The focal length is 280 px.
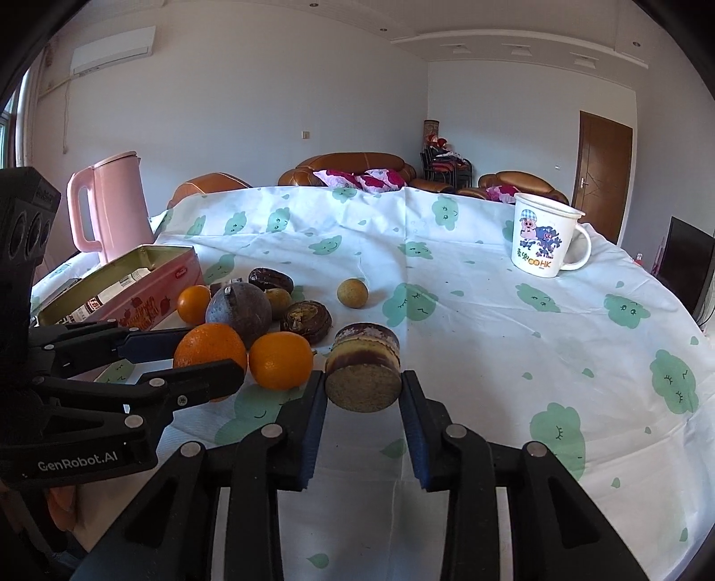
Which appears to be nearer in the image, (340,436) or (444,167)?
(340,436)

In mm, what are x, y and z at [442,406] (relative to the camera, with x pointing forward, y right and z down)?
(97, 31, 37)

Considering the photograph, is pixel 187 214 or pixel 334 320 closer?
pixel 334 320

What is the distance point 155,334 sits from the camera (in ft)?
0.423

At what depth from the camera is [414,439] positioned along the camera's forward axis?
0.084 meters

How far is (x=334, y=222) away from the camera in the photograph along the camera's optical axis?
44.1cm

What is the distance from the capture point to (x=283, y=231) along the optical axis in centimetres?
43.3

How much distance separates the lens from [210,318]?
0.171 metres

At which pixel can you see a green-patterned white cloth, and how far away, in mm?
(492,358), 182 mm

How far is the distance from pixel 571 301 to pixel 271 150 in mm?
2916

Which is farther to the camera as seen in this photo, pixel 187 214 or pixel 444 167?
pixel 444 167

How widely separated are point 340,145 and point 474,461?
3556 mm

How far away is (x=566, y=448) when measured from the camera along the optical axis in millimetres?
112

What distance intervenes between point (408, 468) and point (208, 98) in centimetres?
289.3

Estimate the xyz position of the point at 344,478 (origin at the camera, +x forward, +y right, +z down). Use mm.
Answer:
(112, -8, 81)

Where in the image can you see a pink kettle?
(112, 206)

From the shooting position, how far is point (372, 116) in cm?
307.4

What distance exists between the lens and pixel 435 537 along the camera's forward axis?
0.083 m

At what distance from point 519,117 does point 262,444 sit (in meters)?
4.654
